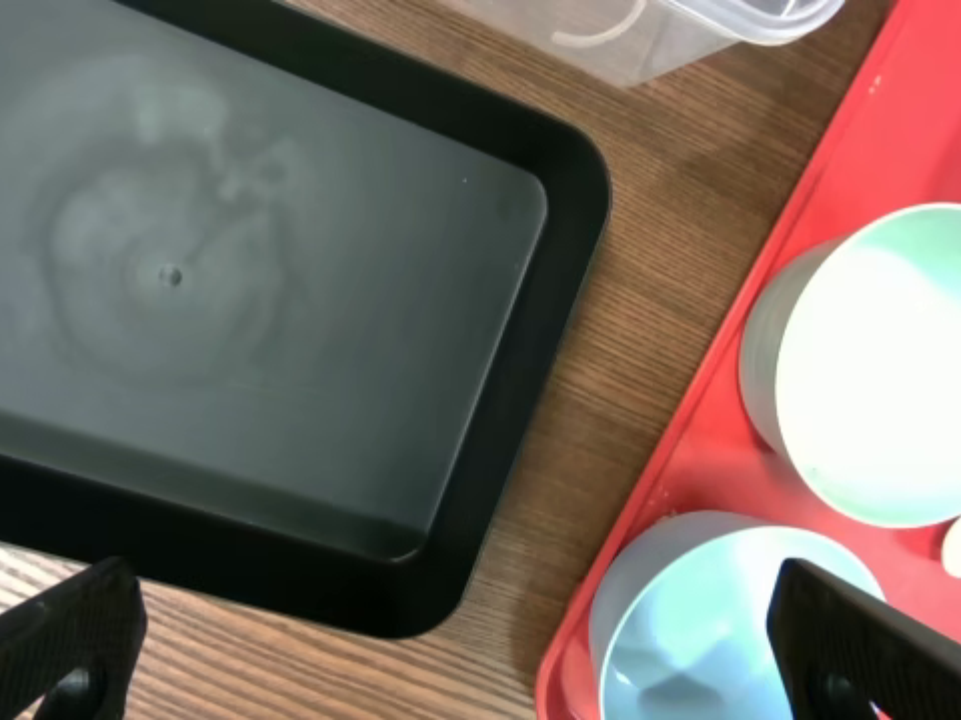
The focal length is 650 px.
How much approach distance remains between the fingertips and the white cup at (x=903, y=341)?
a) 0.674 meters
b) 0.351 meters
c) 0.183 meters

c) 0.183 meters

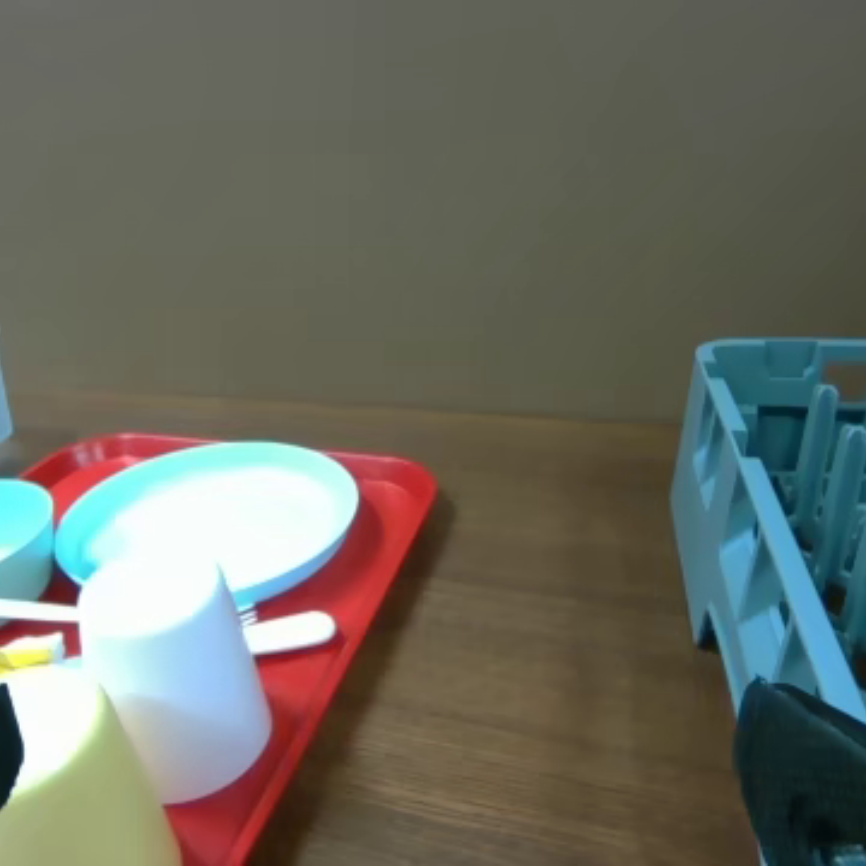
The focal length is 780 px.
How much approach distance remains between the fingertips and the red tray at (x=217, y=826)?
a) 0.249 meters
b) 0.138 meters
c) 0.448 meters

b) 0.138 meters

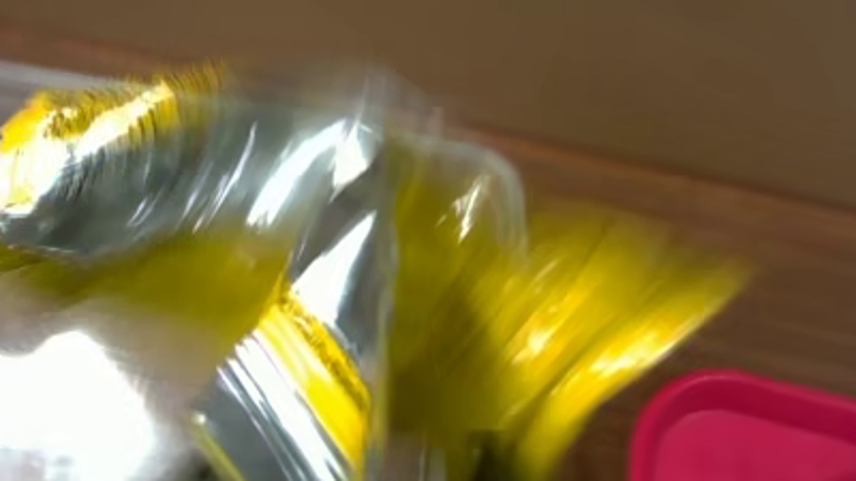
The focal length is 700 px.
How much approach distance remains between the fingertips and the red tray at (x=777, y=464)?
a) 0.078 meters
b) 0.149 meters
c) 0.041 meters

b) 0.149 meters

